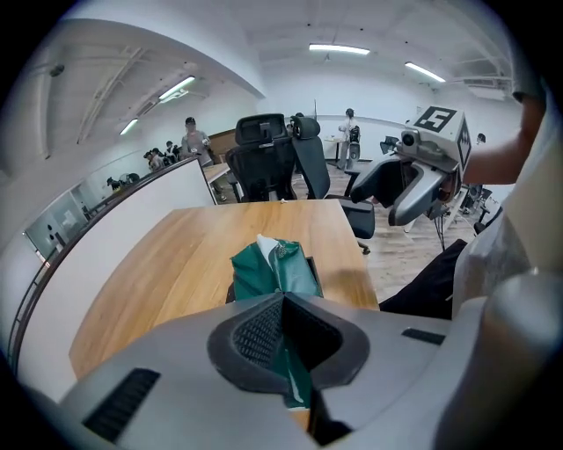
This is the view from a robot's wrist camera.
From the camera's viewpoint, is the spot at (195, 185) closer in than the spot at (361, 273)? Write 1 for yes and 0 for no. 0
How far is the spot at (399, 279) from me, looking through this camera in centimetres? around 90.0 centimetres
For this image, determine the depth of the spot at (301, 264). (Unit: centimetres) around 13.4 centimetres
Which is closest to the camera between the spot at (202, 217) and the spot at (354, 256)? the spot at (354, 256)
